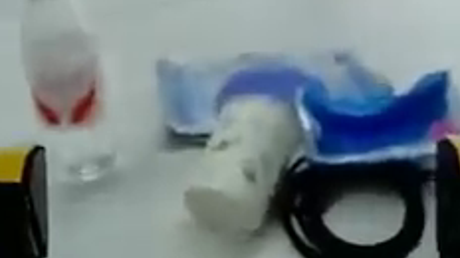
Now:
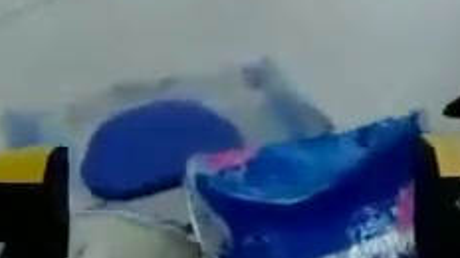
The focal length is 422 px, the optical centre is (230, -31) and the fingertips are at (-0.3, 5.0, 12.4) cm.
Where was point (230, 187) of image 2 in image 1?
[324, 101]
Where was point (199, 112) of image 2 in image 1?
[300, 73]
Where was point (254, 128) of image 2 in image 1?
[336, 84]
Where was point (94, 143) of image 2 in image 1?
[228, 83]
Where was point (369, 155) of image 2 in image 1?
[412, 94]
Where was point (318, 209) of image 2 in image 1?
[376, 124]
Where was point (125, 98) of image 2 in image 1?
[249, 62]
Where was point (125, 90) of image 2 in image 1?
[249, 57]
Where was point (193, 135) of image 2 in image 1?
[295, 86]
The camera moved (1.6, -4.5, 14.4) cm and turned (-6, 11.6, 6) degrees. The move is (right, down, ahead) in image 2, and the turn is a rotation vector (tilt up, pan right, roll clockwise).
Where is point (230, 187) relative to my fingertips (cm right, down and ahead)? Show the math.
In image 1: (324, 101)
Lens distortion: too large to triangulate
Depth by eye: about 19.4 cm
Right of the camera: about 0.0 cm
Down from the camera: about 11.0 cm
Offset = (right, down, depth) - fingertips = (0.0, 11.0, 19.4) - (-0.3, 5.0, 12.4) = (0.3, 6.0, 7.0) cm
Between the fingers? no
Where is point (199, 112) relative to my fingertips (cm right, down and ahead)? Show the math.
In image 1: (300, 73)
Lens distortion: small
With the camera's turn undone = (300, 73) rotated by (6, -11.6, -6) degrees = (221, 23)
Shift in y = 23 - 112 = -89 px
Pixels from centre = 23 - (-31) = 54 px
Depth = (focal length * move down - pixels from centre * move ahead) / shift = (422 * (-4.5) - 54 * 14.4) / (-89) = (-1899 - 777.6) / (-89) = -2676.6 / (-89) = 30.1 cm
Right of the camera: about -2.3 cm
Down from the camera: about 10.6 cm
Offset = (right, down, depth) - fingertips = (-2.3, 10.6, 30.1) - (-0.3, 5.0, 12.4) = (-2.0, 5.6, 17.7) cm
Between the fingers? no
